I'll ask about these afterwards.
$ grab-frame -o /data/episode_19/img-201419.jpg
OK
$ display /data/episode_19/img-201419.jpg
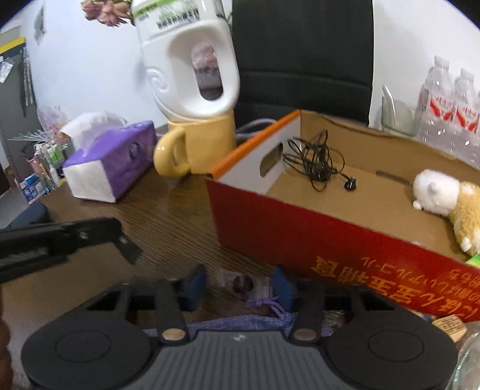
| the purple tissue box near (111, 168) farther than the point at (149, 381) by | 0.20 meters |
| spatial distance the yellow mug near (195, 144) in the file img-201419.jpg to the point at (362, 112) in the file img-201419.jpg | 0.26 meters |
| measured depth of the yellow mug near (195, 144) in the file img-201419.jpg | 0.27 meters |
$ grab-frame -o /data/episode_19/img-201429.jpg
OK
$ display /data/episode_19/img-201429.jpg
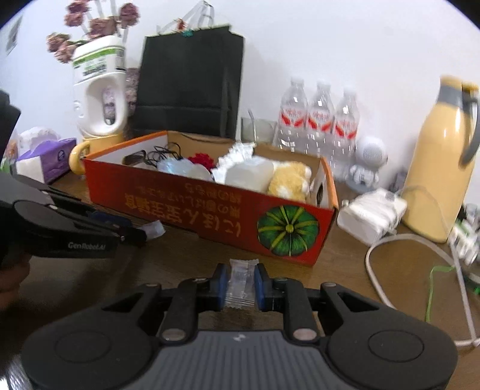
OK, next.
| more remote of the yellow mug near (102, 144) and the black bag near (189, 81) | The black bag |
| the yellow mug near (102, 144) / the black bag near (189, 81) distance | 0.23 meters |
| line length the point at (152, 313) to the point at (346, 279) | 0.20 meters |
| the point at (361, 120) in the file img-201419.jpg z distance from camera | 0.29 meters |
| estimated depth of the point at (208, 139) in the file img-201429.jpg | 0.42 meters |
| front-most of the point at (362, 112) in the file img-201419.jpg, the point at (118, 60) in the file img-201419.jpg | The point at (362, 112) in the file img-201419.jpg |
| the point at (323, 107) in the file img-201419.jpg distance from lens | 0.32 meters |
